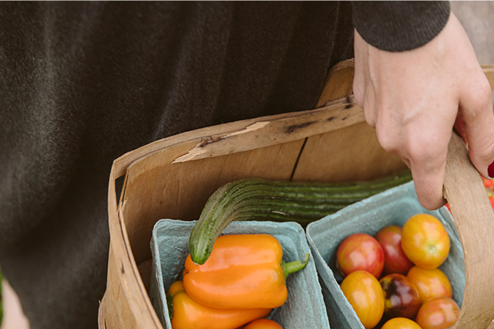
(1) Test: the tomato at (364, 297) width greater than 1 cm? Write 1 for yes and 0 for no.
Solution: 1
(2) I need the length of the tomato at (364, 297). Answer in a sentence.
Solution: A ruler laid along the tomato at (364, 297) would read about 4.9 cm.
